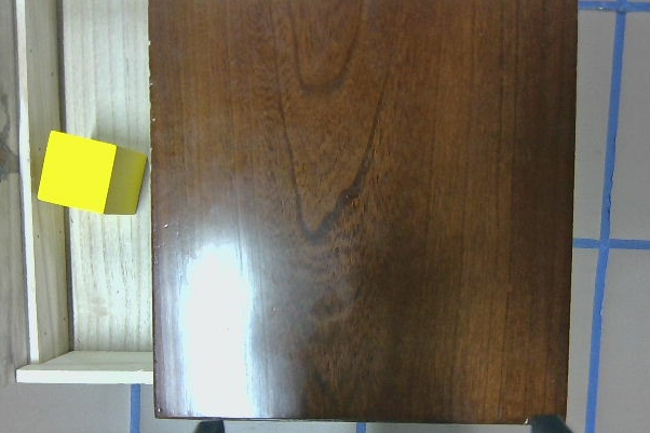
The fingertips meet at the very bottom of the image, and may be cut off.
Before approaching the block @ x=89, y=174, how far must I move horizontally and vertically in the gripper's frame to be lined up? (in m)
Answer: 0.185 m to the left and 0.088 m up.
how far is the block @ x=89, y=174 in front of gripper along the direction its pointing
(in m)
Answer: 0.196 m.
